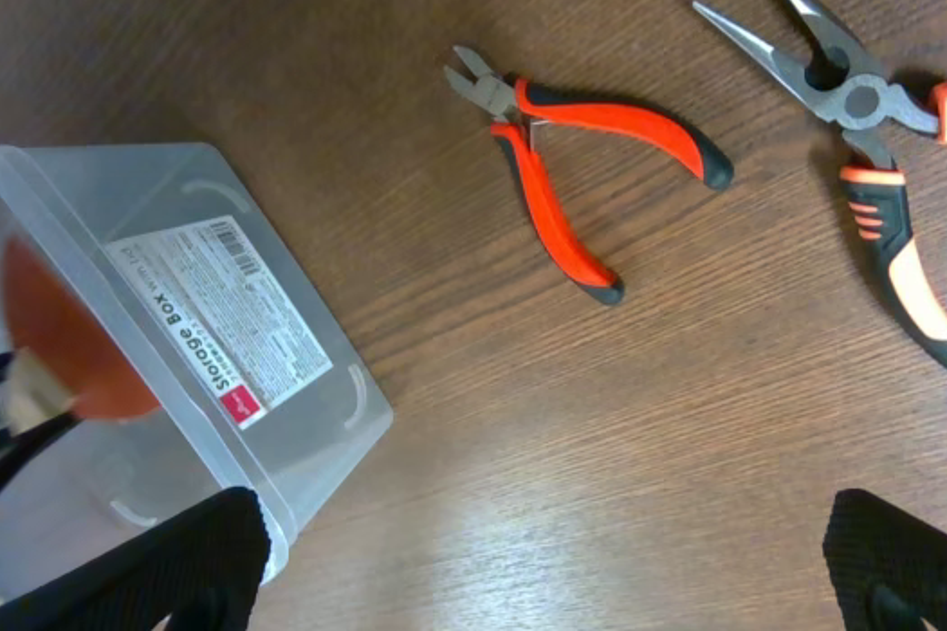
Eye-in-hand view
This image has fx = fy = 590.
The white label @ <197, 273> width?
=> ~8.1 centimeters
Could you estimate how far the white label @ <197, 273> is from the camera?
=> ~23.3 centimeters
